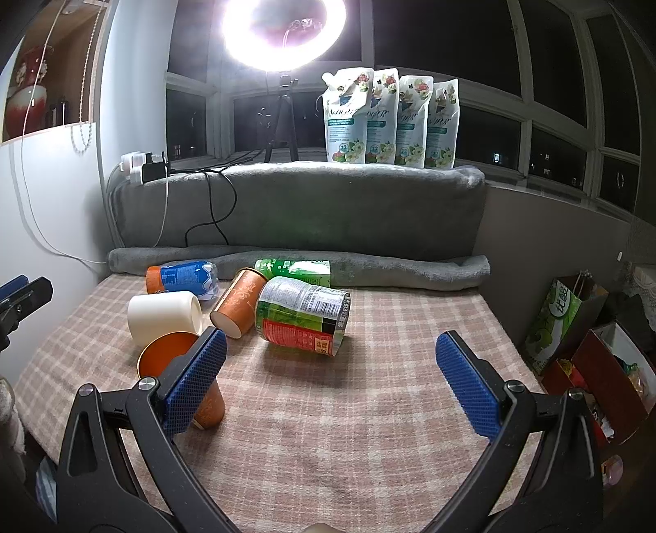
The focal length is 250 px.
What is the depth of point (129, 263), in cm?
43.9
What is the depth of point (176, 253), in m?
0.450
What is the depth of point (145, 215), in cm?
45.4
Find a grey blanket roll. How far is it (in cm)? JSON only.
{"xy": [369, 270], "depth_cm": 41.2}
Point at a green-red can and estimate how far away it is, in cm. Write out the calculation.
Pixel: (303, 313)
Opposite edges: (292, 348), (309, 283)
Size in pixels = √((309 − 292)² + (348 − 283)²) = 67 px
Real size ≈ 7.6 cm
Depth = focal length × real size ÷ size in pixels = 250 × 7.6 ÷ 67 = 28.4 cm
